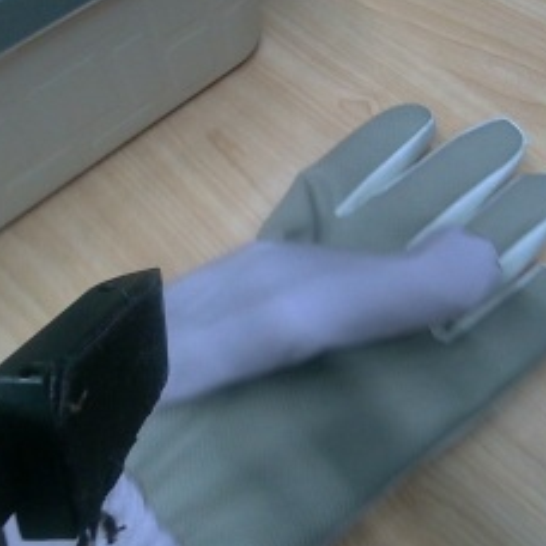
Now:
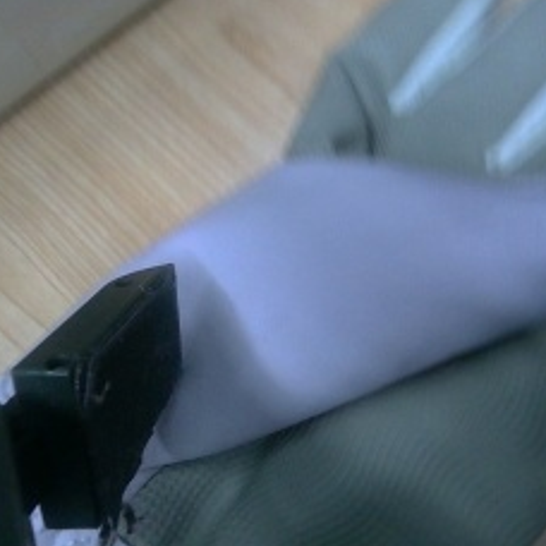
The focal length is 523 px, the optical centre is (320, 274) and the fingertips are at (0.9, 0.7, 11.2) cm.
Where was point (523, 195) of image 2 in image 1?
[403, 259]
